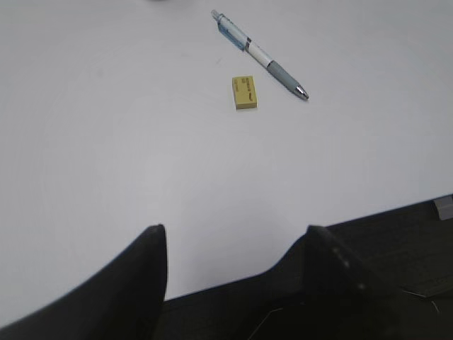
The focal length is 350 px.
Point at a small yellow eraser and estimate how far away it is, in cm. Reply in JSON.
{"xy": [244, 93], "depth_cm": 35.3}
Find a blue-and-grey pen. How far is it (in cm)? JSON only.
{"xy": [257, 54], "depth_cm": 37.6}
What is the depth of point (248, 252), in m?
0.308
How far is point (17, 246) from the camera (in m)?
0.300
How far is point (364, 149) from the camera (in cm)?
34.9
